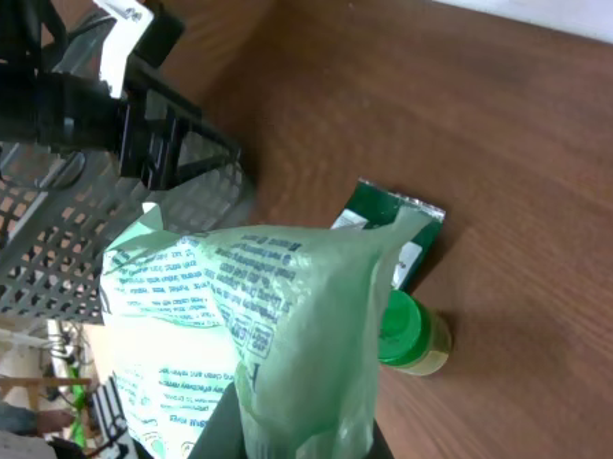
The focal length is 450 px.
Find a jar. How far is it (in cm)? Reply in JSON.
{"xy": [416, 335], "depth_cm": 37.5}
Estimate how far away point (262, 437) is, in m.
0.066
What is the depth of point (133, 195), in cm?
56.2
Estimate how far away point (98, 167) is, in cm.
50.6
